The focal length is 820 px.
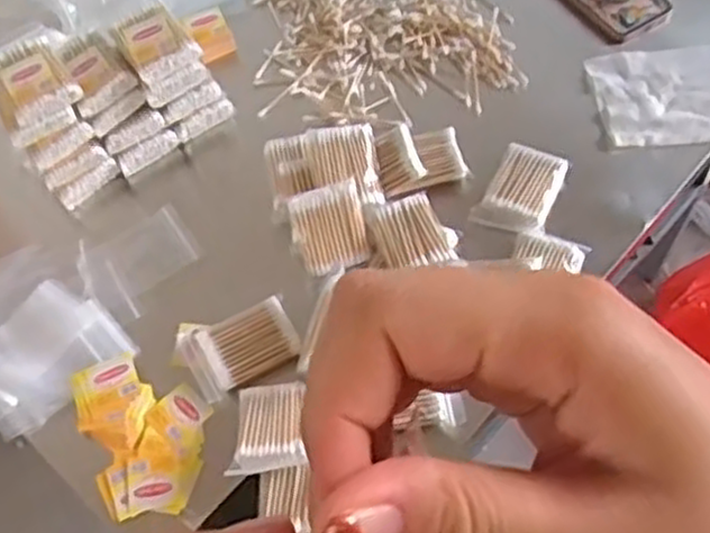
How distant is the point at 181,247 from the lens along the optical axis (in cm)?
72.2

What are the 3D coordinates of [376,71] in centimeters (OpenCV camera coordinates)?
(2.2, -19.2, 81.1)

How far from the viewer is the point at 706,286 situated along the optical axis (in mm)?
1051

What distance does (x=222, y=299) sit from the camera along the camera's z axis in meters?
0.707

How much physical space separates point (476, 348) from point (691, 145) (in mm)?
657

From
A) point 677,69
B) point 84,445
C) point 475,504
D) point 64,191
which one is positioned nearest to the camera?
point 475,504

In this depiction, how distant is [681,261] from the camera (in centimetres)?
124.1

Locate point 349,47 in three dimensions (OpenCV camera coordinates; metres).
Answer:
(-0.005, -0.218, 0.823)

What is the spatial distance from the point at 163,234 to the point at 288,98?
0.187m

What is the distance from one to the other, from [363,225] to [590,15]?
13.75 inches

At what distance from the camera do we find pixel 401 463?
6.29 inches

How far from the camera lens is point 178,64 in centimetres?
71.9

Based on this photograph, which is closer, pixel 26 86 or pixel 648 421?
pixel 648 421

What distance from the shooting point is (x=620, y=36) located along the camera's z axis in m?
0.817

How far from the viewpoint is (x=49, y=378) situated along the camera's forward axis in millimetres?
667

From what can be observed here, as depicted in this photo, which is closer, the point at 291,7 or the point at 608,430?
the point at 608,430

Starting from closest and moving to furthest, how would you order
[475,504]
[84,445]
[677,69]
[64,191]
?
1. [475,504]
2. [84,445]
3. [64,191]
4. [677,69]

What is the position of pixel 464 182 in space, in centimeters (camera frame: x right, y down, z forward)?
(10.0, -7.6, 74.7)

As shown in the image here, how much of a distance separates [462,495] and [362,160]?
22.39 inches

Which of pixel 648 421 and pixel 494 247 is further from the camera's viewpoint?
pixel 494 247

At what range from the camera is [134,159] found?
748 millimetres

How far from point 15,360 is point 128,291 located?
0.105 m

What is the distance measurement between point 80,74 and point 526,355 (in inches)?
25.48
